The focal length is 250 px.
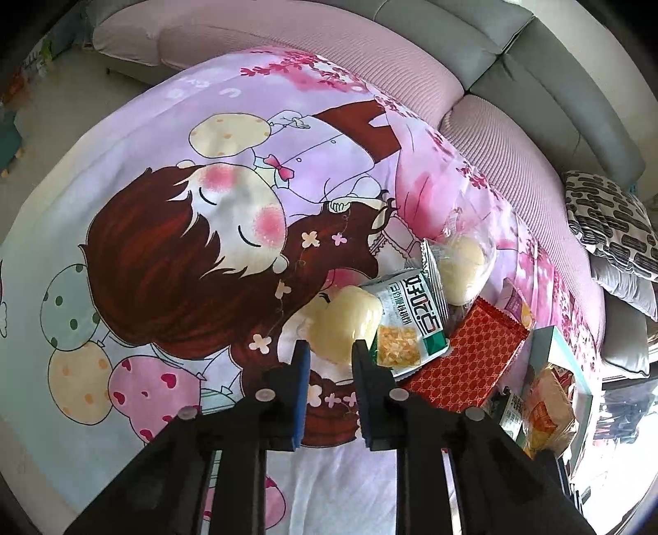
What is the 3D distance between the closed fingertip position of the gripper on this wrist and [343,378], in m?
0.04

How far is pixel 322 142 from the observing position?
0.20 metres

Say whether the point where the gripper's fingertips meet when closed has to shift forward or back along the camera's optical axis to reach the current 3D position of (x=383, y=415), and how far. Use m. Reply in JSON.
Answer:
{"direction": "back", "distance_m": 0.056}

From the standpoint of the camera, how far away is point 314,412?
5.69 inches

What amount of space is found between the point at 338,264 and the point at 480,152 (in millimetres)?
376

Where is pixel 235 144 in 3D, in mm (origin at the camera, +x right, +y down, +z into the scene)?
(-73, -109, 167)

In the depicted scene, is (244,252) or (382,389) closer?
(382,389)

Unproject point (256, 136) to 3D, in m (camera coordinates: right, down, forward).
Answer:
(-0.058, -0.120, 0.175)

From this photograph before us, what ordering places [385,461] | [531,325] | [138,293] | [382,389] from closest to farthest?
1. [382,389]
2. [138,293]
3. [385,461]
4. [531,325]

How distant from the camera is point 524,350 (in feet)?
0.72

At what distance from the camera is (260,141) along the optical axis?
0.17m

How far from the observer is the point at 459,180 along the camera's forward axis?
0.26 metres

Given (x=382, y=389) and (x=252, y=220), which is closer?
(x=382, y=389)

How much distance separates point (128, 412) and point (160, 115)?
0.792ft

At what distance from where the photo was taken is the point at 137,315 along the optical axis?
0.12 metres

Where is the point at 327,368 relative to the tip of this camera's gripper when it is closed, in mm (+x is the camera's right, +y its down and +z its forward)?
(0, 20, 26)

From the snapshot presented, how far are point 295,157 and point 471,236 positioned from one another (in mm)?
153

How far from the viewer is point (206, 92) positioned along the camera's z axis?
17.7 centimetres

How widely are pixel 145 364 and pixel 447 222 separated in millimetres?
246

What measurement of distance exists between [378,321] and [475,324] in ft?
0.32

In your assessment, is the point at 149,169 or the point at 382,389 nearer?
the point at 382,389

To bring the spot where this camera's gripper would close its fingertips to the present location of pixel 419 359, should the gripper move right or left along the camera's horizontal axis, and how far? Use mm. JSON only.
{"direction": "right", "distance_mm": 59}

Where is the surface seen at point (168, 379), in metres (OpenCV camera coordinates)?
(-0.095, 0.057, 0.121)

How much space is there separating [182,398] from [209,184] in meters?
0.14

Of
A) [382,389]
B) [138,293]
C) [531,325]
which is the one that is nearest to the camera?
[382,389]

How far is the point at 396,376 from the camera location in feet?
0.50

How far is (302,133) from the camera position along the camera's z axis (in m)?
0.19
